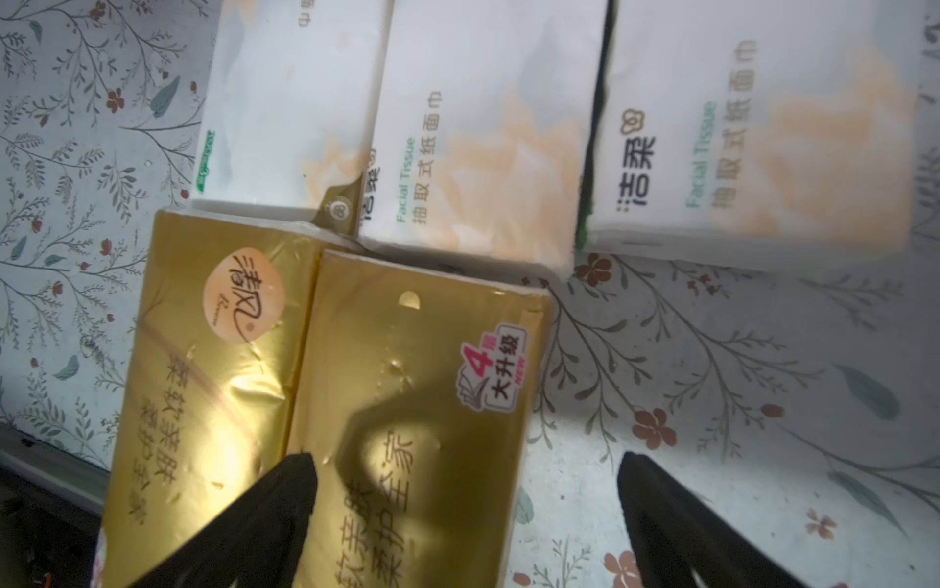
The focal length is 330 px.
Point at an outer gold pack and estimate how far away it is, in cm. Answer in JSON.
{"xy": [426, 346], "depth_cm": 10.4}
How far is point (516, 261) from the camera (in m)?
0.12
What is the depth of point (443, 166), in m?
0.12
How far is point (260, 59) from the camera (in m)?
0.15
